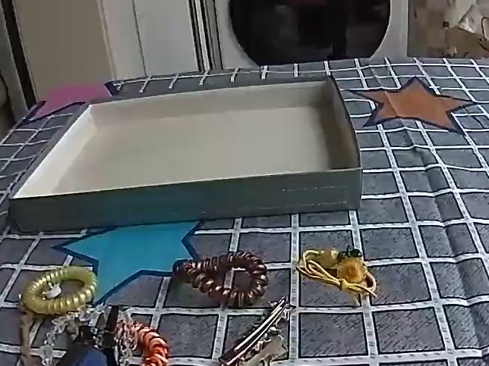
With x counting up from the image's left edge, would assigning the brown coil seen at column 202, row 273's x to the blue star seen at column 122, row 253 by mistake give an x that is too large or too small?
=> too large
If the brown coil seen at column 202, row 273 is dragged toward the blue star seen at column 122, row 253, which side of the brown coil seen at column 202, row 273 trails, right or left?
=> right
